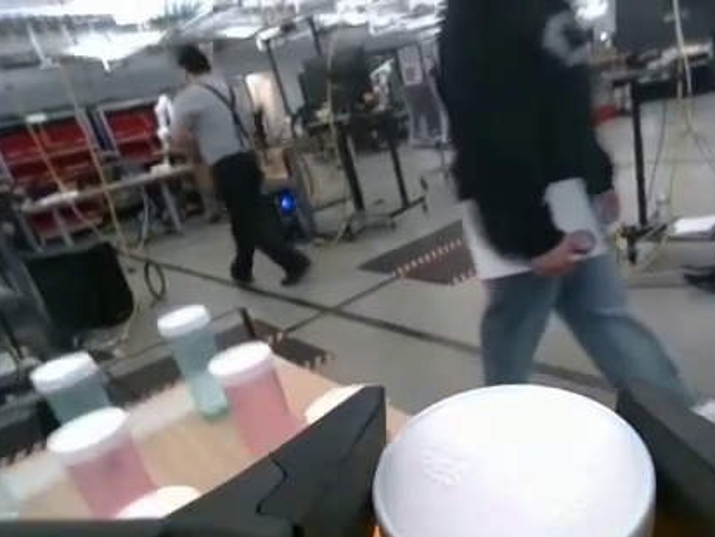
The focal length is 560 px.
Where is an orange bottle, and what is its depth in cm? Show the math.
Pixel: (513, 518)
Edge pixels: (374, 504), (655, 504)
Apparent size = 655 − 374 = 281 px
Actual size ≈ 4.0 cm
Distance from the camera = focal length × actual size / apparent size = 560 × 4.0 / 281 = 8.0 cm
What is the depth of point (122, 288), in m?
3.506
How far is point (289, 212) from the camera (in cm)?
472.0
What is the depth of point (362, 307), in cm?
315.0
